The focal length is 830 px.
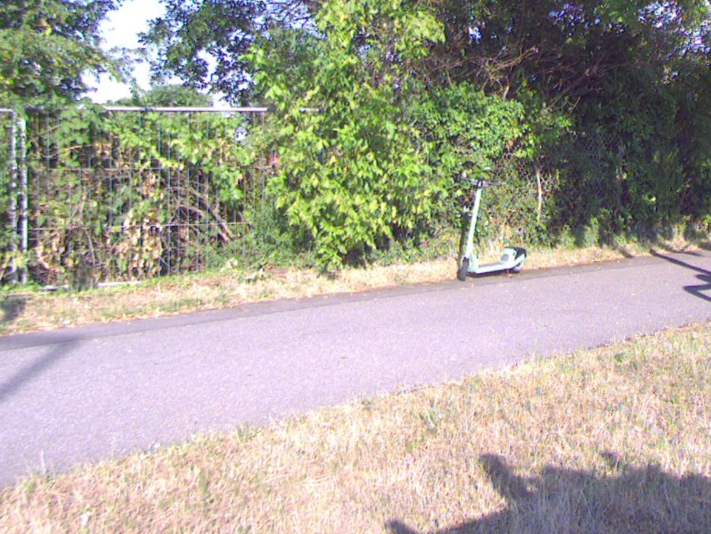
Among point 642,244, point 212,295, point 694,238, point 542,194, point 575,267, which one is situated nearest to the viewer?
point 212,295

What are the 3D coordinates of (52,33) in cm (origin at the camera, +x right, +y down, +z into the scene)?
(-303, -226, 848)

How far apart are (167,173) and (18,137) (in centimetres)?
162

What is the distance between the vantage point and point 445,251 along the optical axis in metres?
10.4

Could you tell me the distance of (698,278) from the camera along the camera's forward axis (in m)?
10.1

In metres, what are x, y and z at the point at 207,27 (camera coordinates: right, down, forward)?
(-1.81, -2.84, 10.22)

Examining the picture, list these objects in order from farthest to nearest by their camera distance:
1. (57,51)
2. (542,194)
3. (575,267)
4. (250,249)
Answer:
(542,194) → (575,267) → (250,249) → (57,51)

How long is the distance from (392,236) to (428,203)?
867mm

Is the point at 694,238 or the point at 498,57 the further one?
the point at 694,238

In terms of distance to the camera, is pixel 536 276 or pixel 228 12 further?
pixel 228 12

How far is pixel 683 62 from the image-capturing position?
1433 centimetres

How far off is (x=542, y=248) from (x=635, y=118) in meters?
3.42

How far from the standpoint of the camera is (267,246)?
30.9 ft

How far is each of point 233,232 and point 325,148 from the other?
1.43 meters

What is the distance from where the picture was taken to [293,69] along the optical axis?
9256 mm

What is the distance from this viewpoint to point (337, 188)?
891cm

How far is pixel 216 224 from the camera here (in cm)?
981

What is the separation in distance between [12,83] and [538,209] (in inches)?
264

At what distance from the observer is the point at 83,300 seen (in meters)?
7.50

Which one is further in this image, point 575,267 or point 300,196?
point 575,267

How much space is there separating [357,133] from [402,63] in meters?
1.86

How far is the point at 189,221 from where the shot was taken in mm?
10297

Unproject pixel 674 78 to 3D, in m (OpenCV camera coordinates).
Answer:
(5.61, -3.16, 13.83)
